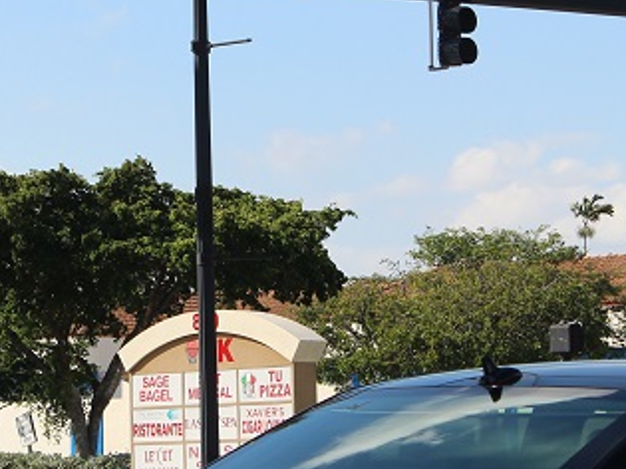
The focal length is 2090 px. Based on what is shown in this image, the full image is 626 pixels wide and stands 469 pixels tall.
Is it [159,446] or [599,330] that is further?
[599,330]

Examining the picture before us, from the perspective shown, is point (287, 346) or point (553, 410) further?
point (287, 346)

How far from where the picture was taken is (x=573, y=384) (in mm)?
6133

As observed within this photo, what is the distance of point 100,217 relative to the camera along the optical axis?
50937 mm

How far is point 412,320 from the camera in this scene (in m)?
65.6

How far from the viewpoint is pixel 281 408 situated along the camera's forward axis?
23.1m

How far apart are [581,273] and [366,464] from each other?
2568 inches

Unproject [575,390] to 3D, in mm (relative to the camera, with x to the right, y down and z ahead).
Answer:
(748, 446, 6062)

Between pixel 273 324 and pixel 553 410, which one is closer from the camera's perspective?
pixel 553 410

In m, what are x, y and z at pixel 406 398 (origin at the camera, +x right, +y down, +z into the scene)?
(0.28, 0.50, 6.39)

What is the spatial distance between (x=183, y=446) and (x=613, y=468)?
61.2ft

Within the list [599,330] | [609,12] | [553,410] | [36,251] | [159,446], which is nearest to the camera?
[553,410]

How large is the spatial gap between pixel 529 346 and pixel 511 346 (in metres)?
0.61

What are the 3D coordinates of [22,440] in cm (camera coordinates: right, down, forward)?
(-1041, 739, 7463)

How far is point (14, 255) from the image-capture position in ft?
163

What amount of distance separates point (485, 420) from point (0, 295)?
150 feet

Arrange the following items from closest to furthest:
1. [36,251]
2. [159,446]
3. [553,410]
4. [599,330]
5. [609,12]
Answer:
[553,410], [609,12], [159,446], [36,251], [599,330]

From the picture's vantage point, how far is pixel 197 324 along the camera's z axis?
2418 cm

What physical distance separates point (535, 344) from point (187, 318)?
41.4 meters

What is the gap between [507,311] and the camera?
6472cm

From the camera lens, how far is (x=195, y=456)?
23727mm

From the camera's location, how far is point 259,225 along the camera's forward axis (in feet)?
169

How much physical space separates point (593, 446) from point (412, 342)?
195 feet
